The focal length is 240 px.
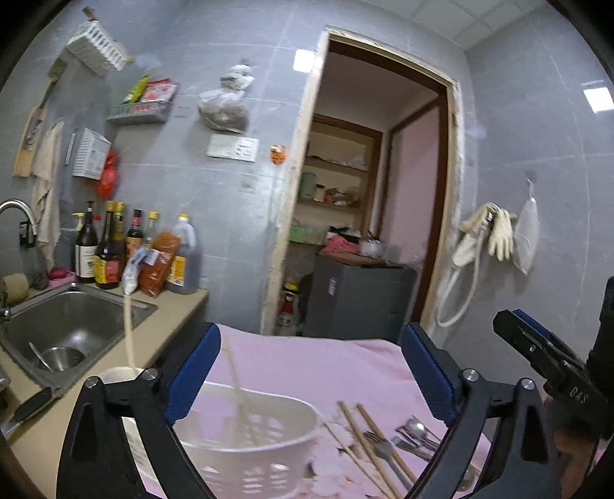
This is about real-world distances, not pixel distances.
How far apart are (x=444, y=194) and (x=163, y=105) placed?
122.4cm

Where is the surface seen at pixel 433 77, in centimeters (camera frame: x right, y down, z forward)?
(65.6, -94.9, 82.1)

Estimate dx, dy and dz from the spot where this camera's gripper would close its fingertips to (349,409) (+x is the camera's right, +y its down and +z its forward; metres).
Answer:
(0.067, 0.209, 0.191)

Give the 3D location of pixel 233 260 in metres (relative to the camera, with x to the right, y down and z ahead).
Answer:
(-0.256, 0.005, 0.780)

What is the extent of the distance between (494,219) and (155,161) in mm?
1309

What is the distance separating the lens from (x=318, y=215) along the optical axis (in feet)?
7.048

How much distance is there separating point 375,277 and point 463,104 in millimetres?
1090

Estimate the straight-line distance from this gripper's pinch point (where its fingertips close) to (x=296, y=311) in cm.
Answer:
176.7

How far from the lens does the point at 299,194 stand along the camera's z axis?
2.055 m

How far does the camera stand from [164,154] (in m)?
0.680

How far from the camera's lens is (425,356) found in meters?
0.085

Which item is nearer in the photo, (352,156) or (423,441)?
(423,441)

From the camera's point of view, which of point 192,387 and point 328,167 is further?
point 328,167

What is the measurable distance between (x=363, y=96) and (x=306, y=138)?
1.543 meters

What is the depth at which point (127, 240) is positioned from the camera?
24.95 inches

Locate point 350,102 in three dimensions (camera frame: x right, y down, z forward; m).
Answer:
(0.406, -1.512, 1.893)

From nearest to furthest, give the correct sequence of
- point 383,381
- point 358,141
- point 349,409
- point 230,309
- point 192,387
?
point 192,387
point 349,409
point 383,381
point 230,309
point 358,141

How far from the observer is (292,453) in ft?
0.420

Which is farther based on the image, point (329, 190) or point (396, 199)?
point (329, 190)

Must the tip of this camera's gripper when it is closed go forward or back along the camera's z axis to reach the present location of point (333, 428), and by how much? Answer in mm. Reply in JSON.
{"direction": "forward", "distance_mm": 143}

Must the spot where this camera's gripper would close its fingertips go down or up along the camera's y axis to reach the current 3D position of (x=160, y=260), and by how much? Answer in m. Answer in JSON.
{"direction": "up", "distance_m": 0.032}

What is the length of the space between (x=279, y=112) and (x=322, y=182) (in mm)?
1437

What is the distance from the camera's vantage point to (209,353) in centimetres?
9.7

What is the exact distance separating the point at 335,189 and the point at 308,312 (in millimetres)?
1166

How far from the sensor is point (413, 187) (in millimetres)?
1500

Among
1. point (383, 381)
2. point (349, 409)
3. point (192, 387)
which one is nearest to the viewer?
point (192, 387)

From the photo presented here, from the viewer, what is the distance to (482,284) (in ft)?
2.594
